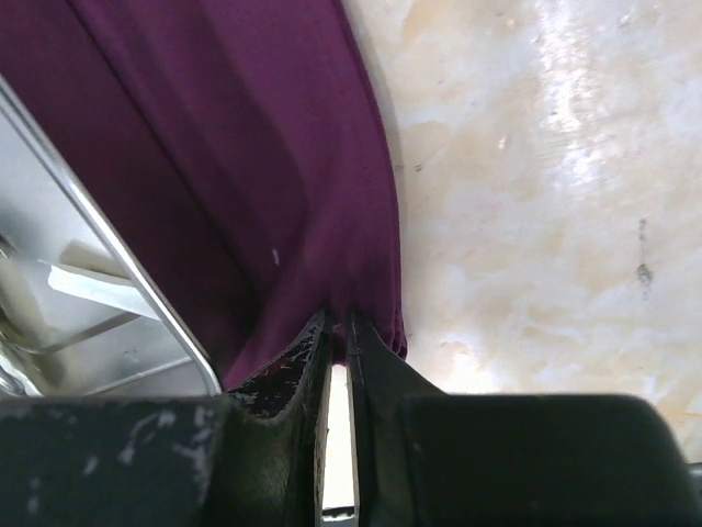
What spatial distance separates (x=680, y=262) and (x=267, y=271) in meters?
0.125

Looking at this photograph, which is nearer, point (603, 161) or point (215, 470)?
point (215, 470)

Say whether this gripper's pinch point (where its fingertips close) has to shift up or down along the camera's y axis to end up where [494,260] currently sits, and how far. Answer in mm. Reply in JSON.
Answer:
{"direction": "up", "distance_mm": 22}

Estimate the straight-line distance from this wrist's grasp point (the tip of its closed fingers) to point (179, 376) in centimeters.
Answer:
7.2

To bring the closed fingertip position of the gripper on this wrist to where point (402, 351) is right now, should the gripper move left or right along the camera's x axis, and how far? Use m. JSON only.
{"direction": "right", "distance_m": 0.022}

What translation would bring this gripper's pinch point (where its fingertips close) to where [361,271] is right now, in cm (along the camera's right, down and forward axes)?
(0.7, -1.9, -1.5)

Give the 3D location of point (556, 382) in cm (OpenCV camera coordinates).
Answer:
(7.2, 4.0, 14.9)

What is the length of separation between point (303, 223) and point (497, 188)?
58 mm

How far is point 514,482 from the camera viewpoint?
3.1cm

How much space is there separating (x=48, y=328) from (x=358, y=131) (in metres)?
0.147

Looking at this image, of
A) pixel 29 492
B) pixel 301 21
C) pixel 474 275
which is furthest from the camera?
pixel 474 275

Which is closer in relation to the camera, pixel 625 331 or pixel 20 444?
pixel 20 444

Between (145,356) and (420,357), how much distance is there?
10.6cm

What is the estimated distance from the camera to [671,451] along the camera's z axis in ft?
0.106

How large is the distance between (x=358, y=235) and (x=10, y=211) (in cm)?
12.1

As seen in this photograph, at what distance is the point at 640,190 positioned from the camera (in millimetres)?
117

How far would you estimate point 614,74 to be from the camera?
0.348ft

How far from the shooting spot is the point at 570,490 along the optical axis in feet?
0.099

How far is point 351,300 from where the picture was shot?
139 mm

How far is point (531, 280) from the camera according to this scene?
0.439 feet

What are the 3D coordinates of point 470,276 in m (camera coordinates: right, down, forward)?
(0.038, 0.003, 0.136)

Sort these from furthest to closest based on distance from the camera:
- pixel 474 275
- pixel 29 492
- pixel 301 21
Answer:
1. pixel 474 275
2. pixel 301 21
3. pixel 29 492

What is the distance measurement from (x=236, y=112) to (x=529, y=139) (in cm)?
8.1

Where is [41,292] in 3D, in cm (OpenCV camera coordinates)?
(-11.7, 1.0, 16.1)

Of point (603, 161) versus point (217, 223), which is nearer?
point (603, 161)

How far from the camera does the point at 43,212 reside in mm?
144

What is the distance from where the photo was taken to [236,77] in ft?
0.382
